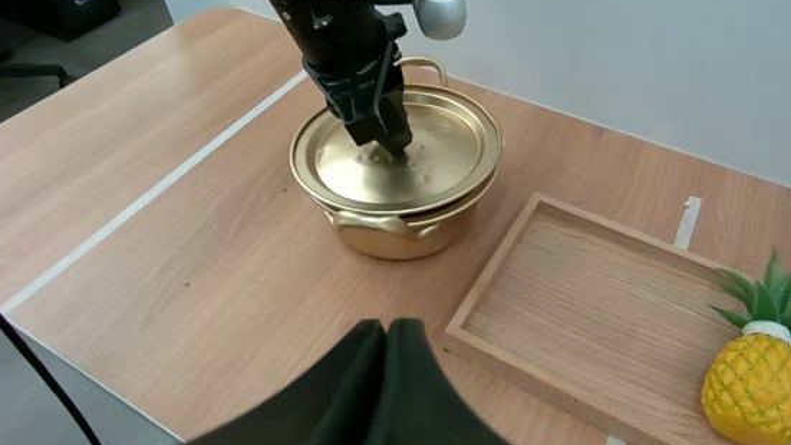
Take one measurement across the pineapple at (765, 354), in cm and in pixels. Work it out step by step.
Real span ~ 11.8 cm
Edges: (747, 444), (783, 271)
Span in pixels = sqrt((783 - 747)**2 + (444 - 271)**2) = 177 px
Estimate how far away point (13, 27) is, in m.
2.03
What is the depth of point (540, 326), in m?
0.41
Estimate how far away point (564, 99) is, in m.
0.59
